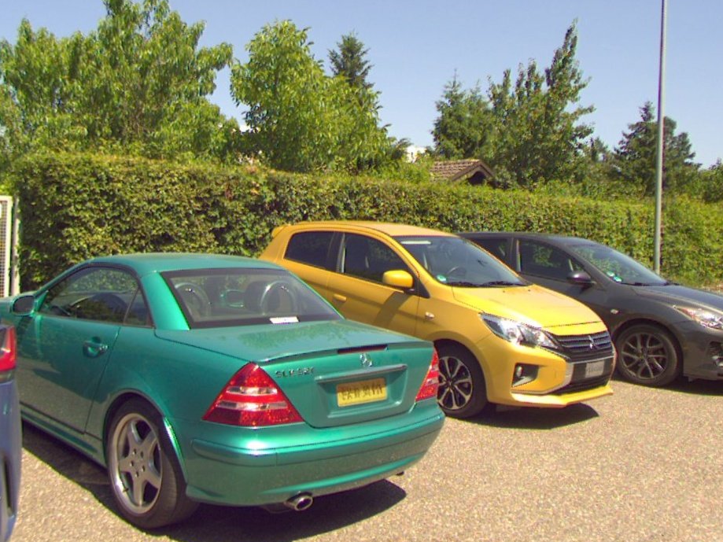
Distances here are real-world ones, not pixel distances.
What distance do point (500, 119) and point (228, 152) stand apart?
12.5 metres

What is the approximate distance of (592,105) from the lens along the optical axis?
79.2 feet

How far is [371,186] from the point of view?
43.1 ft

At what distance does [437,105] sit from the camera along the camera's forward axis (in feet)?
164

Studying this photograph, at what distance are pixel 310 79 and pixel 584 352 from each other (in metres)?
7.36

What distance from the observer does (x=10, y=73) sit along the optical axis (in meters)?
10.7

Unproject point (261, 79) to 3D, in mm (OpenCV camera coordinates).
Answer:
(-1675, -3097, 12925)

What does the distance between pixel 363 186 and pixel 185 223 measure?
371 centimetres

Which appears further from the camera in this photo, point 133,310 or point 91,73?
point 91,73

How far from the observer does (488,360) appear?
21.0 feet

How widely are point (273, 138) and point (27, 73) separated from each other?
14.3 feet

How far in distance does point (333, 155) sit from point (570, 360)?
9.28 m

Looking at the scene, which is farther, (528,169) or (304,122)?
(528,169)

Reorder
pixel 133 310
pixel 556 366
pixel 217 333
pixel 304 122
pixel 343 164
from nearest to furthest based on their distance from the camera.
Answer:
pixel 217 333 < pixel 133 310 < pixel 556 366 < pixel 304 122 < pixel 343 164

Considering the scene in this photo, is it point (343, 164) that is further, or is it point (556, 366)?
point (343, 164)

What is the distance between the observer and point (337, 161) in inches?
546

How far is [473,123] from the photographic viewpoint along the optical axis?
49.8m

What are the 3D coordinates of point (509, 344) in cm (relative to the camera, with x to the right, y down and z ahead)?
(111, 54, 633)

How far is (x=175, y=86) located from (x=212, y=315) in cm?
737

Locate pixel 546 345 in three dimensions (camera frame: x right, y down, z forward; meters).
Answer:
(1.40, 0.55, 6.42)

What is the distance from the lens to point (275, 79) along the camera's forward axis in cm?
1291

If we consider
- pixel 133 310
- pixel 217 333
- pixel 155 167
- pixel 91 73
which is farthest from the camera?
pixel 91 73

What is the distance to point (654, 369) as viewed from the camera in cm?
875
